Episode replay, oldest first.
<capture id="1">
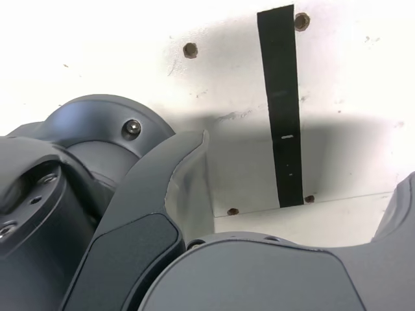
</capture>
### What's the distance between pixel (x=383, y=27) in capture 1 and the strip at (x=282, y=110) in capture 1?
0.070 m.

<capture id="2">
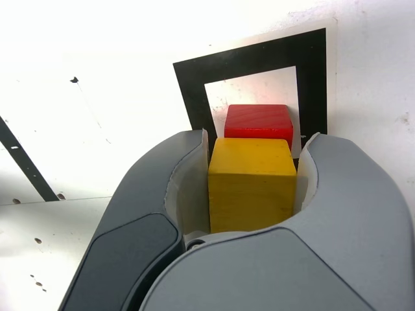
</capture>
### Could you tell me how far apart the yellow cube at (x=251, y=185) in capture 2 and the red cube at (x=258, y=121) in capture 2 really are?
0.055 m.

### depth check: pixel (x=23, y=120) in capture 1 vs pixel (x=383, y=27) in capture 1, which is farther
Pixel (x=23, y=120) in capture 1.

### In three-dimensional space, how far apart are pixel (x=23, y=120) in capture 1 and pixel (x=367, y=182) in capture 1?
0.262 m.

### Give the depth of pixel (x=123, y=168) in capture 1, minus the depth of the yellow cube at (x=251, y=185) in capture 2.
0.034 m.

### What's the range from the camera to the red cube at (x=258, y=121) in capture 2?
0.154 m.

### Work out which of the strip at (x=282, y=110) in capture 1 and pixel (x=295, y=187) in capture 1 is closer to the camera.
The strip at (x=282, y=110) in capture 1.

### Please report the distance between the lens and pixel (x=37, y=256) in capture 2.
0.344 m.

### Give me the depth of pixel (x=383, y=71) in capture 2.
0.155 m.

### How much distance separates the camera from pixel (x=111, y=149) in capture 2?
0.223 m.

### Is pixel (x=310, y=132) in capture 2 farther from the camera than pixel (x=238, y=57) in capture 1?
Yes.

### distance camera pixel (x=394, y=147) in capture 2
0.178 m.

